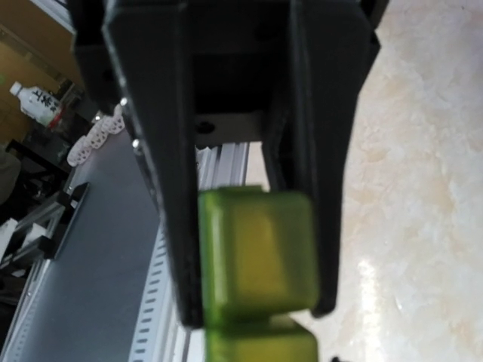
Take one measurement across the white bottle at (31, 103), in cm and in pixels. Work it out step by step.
Physical size ≈ 7.1 cm
Endpoints: (25, 114), (42, 89)
Size in the image = sqrt((42 - 25)^2 + (114 - 89)^2) = 30 px
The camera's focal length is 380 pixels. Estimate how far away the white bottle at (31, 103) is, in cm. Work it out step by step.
Distance from the camera = focal length * physical size / size in the image = 380 * 7.1 / 30 = 89.9 cm
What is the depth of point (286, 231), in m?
0.077
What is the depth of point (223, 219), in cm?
7.6
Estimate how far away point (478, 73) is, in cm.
26.3
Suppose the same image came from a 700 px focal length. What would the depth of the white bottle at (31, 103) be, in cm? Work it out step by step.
Distance from the camera = focal length * physical size / size in the image = 700 * 7.1 / 30 = 165.7 cm
